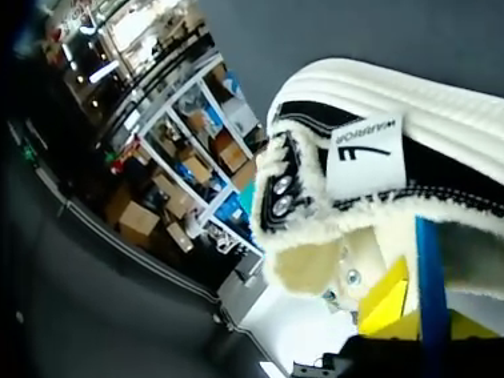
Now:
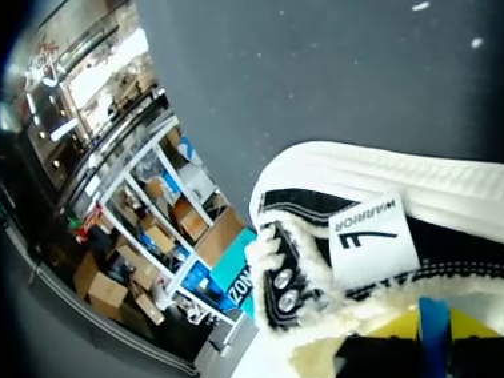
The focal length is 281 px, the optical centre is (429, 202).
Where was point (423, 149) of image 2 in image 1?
[432, 76]
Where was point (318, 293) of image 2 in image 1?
[309, 200]
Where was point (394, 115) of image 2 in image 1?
[405, 40]
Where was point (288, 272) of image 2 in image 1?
[288, 179]
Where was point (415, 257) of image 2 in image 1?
[403, 177]
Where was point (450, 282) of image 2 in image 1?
[426, 205]
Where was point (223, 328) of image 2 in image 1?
[251, 258]
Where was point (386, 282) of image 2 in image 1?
[369, 197]
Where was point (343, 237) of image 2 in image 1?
[341, 150]
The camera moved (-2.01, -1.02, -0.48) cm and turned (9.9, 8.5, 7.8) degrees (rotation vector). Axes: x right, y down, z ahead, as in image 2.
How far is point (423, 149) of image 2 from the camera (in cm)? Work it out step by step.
Same point in image 1: (432, 76)
Lens distortion: too large to triangulate
Depth by eye ~ 13.0 cm
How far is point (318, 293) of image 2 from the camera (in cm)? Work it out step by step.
Same point in image 1: (309, 200)
Lens distortion: too large to triangulate
Depth by eye ~ 10.2 cm
